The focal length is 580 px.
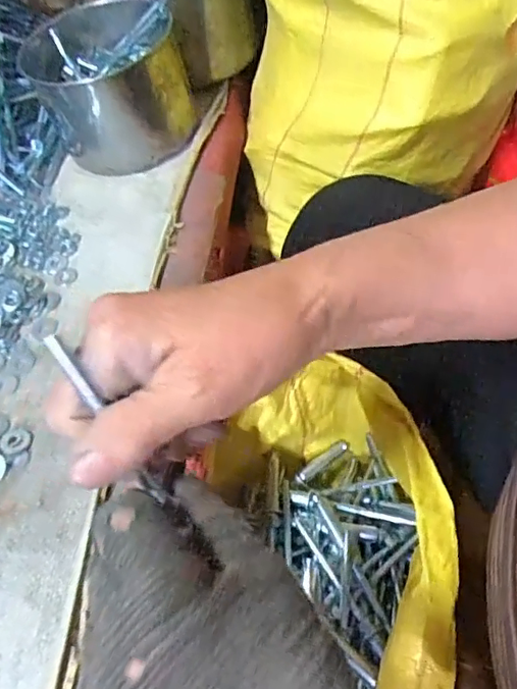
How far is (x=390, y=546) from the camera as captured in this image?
0.447 meters

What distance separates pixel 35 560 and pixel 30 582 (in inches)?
0.46

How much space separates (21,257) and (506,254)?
362mm

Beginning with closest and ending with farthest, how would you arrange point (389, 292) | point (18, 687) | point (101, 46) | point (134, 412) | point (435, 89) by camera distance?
point (134, 412) < point (389, 292) < point (18, 687) < point (435, 89) < point (101, 46)

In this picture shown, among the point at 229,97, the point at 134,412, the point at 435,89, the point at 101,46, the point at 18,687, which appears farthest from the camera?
the point at 229,97

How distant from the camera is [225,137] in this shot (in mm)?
544

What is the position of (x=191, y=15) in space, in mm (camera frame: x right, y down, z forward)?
(-61, -297, 521)

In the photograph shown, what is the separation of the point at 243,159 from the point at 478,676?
18.36 inches

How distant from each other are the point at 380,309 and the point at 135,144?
0.323 metres

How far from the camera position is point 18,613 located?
306 mm

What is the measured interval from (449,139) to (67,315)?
13.44 inches

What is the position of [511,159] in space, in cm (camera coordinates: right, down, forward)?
(24.8, -18.1, 55.5)

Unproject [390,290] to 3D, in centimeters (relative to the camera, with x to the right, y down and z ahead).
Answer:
(6.0, -2.4, 25.9)

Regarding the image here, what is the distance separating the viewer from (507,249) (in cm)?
26.9

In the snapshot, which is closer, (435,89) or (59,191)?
(435,89)

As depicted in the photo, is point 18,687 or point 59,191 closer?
point 18,687

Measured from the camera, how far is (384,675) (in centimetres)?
35.6

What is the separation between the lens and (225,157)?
53.2 cm

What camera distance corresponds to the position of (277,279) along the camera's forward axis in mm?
237

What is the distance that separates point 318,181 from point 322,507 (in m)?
0.282

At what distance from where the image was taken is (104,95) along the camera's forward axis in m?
0.463

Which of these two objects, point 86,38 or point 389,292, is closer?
point 389,292

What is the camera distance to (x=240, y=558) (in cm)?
21.4
